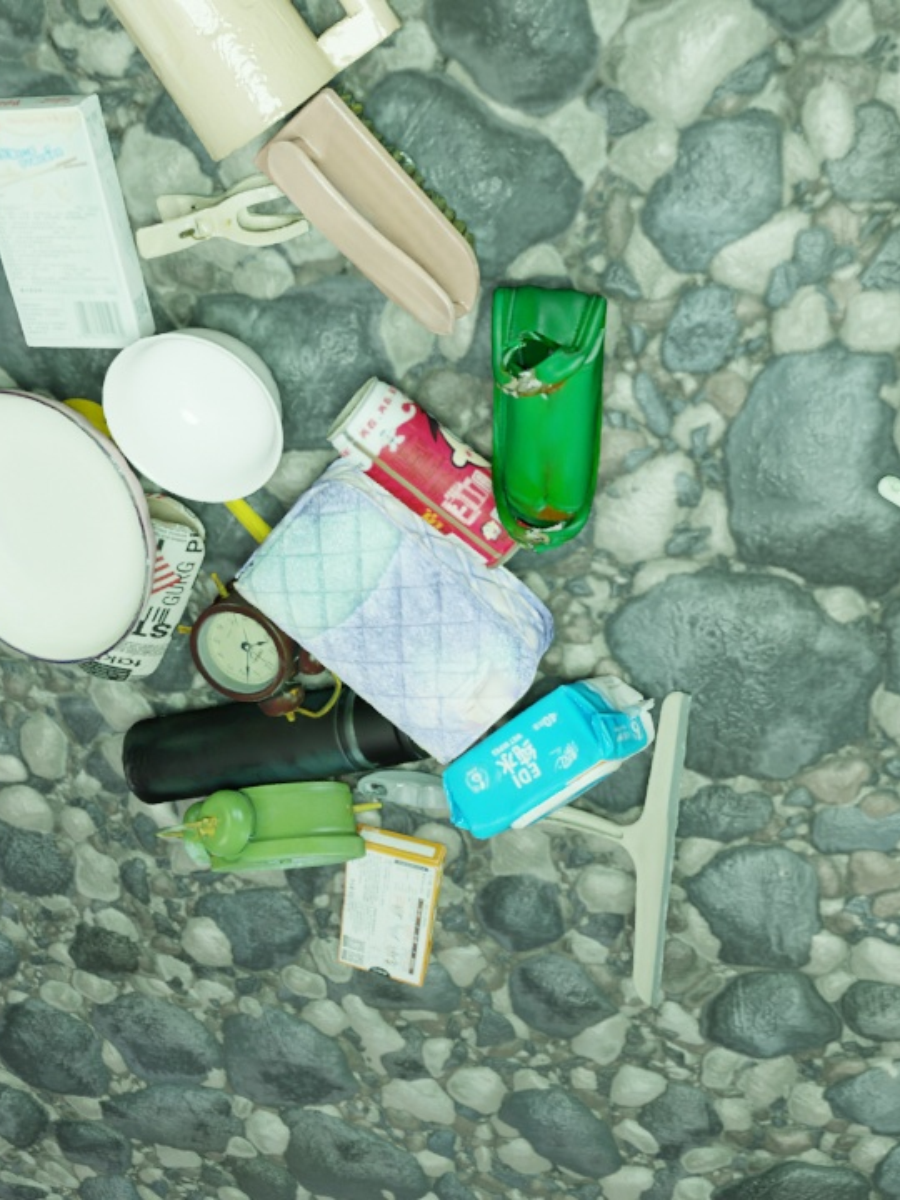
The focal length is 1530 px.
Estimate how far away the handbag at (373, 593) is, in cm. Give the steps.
Edges: (289, 510), (518, 703)
True size ≈ 19.7 cm
Size in pixels = √((518 - 289)² + (703 - 510)²) = 299 px
Distance from the camera = focal length × true size / size in pixels = 1530 × 19.7 / 299 = 100.8 cm
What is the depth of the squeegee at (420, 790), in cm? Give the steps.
Edges: (358, 788), (680, 788)
True size ≈ 23.8 cm
Size in pixels = 680 - 358 = 322 px
Distance from the camera = focal length × true size / size in pixels = 1530 × 23.8 / 322 = 113.1 cm
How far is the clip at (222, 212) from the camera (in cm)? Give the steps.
Edges: (138, 246), (302, 215)
True size ≈ 9.9 cm
Size in pixels = √((302 - 138)² + (246 - 215)²) = 167 px
Distance from the camera = focal length × true size / size in pixels = 1530 × 9.9 / 167 = 90.7 cm
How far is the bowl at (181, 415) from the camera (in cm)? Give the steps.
Edges: (103, 412), (282, 412)
True size ≈ 11.3 cm
Size in pixels = 282 - 103 = 179 px
Distance from the camera = focal length × true size / size in pixels = 1530 × 11.3 / 179 = 96.6 cm
